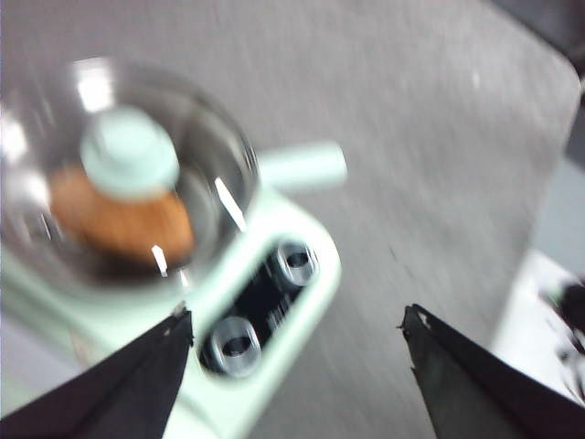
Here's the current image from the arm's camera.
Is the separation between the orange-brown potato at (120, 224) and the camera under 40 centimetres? yes
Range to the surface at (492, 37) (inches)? From the lens, the surface at (492, 37) is about 25.8 inches away.
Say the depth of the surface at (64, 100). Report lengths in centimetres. The distance between the lens and the surface at (64, 100) is 24.9 centimetres.
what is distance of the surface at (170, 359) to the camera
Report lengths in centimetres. The surface at (170, 359) appears at a camera distance of 10.5 centimetres.
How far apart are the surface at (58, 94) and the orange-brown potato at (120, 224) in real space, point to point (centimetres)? Going straight from the surface at (58, 94) to the orange-brown potato at (120, 224) covers 8.6 centimetres.
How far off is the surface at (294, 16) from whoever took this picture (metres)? The depth of the surface at (294, 16) is 0.546 metres.
